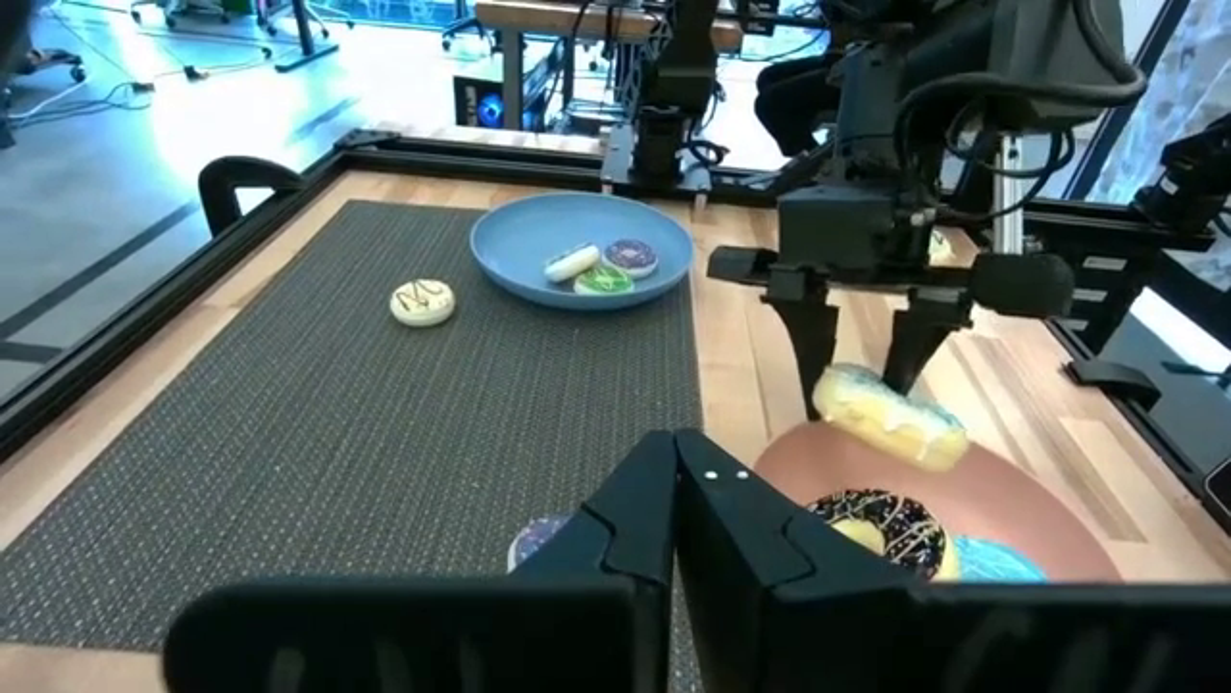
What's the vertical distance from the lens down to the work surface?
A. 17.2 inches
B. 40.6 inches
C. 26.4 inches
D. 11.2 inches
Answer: D
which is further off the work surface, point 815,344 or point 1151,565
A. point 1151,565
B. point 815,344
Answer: B
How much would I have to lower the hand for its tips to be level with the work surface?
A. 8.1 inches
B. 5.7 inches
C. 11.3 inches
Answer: A
